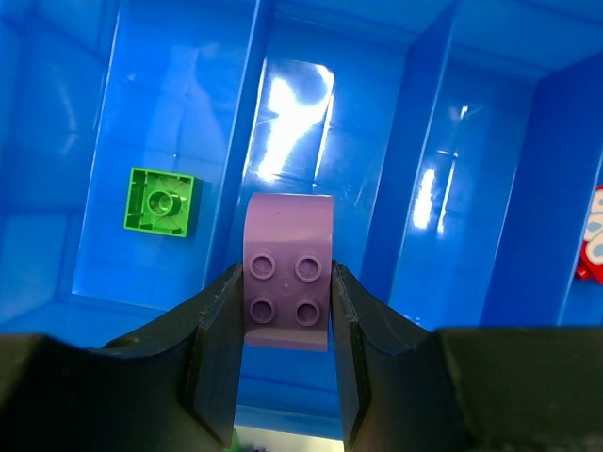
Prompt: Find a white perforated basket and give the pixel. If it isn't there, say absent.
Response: absent

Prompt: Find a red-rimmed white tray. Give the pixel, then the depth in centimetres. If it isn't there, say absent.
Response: absent

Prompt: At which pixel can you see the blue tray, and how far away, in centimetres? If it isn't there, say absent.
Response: column 415, row 141, 16.9 cm

